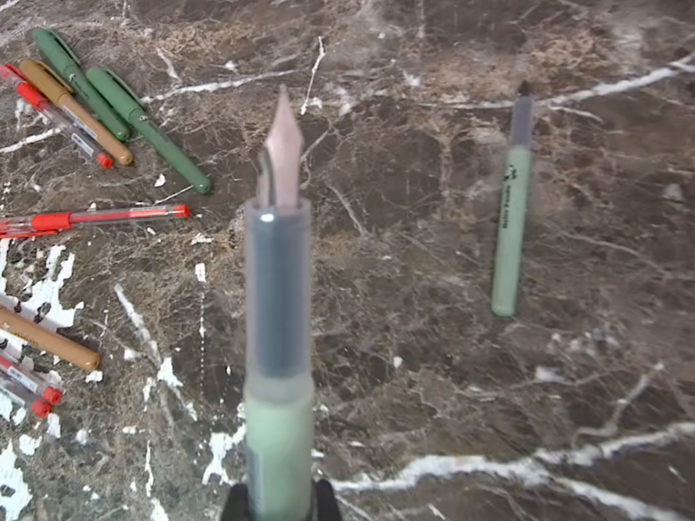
How far apart, point to point, are point column 210, row 467 and point column 552, row 249 (m)? A rough figure will do.
0.21
what is distance of point column 103, row 179 to the camera
In m, please. A rough figure will do.
0.30
Say how far point column 103, row 179 is from point column 32, row 448. In m, please. A rough figure will do.
0.16
distance point column 160, row 267 and point column 237, row 280
In m, please. A rough figure will do.
0.05
From this vantage point, how far off is point column 160, row 267 (m)? A rough figure will do.
0.28
